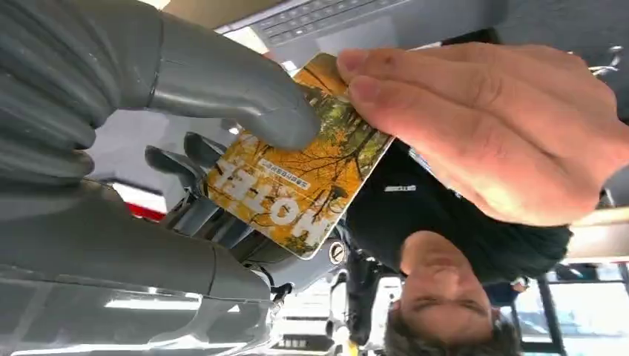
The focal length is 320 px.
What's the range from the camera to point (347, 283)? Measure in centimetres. roughly 186 centimetres
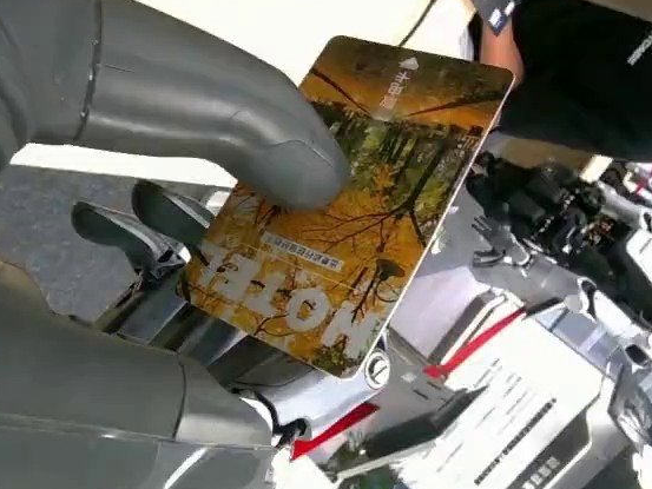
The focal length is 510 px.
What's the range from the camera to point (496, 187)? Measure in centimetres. roughly 223 centimetres
